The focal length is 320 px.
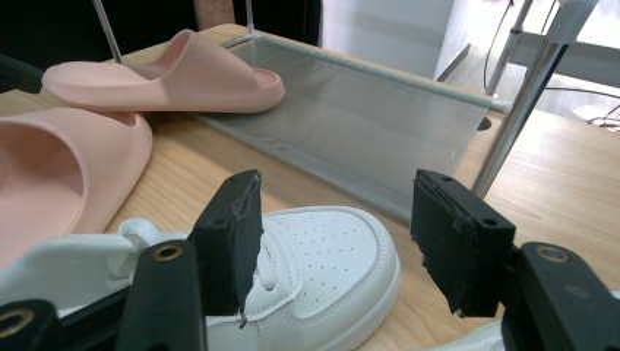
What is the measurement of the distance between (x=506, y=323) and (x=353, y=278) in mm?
114

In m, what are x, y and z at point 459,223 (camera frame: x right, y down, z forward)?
(0.036, 0.011, 0.075)

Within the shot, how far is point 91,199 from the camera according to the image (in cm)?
25.0

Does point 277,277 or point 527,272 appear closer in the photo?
point 527,272

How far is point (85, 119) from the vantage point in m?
0.29

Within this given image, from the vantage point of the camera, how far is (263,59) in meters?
0.54

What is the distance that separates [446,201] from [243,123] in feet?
1.10

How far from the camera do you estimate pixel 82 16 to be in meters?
1.09

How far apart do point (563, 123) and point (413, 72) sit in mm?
1447

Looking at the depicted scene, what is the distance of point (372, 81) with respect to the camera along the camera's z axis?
1.569 ft

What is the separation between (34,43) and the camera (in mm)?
1017

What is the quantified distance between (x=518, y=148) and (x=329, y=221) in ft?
0.92

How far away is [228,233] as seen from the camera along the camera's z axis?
7.1 centimetres

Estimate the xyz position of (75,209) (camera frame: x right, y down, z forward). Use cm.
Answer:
(-21.1, 3.2, 28.5)

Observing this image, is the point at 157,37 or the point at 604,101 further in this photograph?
the point at 604,101

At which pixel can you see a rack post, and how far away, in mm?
[519,110], 179 mm

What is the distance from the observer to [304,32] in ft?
5.21

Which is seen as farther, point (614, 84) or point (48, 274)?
point (614, 84)
